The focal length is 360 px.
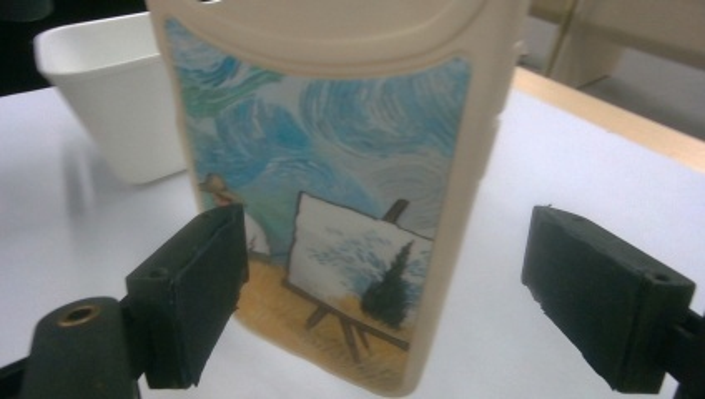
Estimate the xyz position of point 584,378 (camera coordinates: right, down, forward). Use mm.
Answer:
(113, 86, 173)

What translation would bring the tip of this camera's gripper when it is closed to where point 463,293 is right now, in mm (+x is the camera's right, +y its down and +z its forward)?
(55, 45, 95)

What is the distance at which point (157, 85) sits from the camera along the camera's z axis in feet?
0.769

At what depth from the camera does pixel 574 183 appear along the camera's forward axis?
0.904 ft

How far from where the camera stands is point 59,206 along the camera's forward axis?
0.260 metres

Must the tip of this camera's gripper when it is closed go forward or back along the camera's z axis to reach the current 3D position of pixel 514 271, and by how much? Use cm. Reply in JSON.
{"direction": "forward", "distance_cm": 10.5}

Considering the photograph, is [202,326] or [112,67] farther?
[112,67]

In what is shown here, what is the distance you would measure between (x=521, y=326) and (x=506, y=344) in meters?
0.015

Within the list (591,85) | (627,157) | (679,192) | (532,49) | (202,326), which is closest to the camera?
(202,326)

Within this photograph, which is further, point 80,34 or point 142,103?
point 80,34

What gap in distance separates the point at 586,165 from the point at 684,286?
0.271 meters

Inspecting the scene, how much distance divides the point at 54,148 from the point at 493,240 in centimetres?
36.6

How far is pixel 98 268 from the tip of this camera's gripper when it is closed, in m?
0.200

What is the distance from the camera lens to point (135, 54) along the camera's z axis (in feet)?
0.994

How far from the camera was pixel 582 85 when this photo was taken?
1.751 meters

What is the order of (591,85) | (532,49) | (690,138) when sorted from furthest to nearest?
(532,49)
(591,85)
(690,138)

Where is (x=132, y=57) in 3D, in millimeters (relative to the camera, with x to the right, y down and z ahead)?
(-185, -121, 302)

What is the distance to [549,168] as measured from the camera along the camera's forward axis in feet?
0.948

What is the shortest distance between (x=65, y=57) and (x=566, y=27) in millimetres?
1704

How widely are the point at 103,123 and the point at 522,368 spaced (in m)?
0.286

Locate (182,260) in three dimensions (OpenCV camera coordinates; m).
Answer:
(-0.032, 0.011, 0.067)

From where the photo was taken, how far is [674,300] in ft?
0.202

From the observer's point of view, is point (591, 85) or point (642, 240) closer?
point (642, 240)

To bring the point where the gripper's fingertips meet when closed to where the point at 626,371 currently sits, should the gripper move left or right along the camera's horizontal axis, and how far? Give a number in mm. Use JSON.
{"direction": "right", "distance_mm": 42}

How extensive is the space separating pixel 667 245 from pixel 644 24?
57.38 inches

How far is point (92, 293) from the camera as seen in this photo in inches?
8.20

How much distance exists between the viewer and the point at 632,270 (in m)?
0.066
